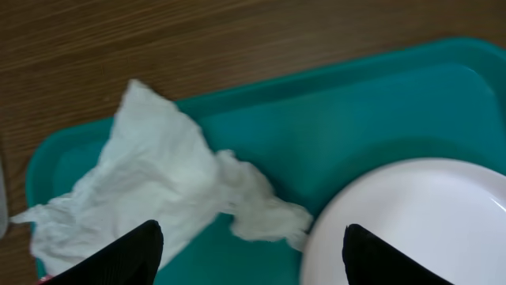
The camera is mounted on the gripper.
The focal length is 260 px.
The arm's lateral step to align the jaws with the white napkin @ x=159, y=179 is 7.7 centimetres left.
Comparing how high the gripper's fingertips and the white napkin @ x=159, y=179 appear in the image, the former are lower.
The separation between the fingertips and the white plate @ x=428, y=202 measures 16.9 centimetres.
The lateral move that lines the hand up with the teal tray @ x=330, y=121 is 6.4 centimetres right.
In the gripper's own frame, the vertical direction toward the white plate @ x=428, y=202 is down.
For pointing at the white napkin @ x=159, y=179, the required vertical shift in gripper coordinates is down.
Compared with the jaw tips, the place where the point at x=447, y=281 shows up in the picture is lower.
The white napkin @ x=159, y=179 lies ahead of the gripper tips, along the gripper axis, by 10.4 centimetres.
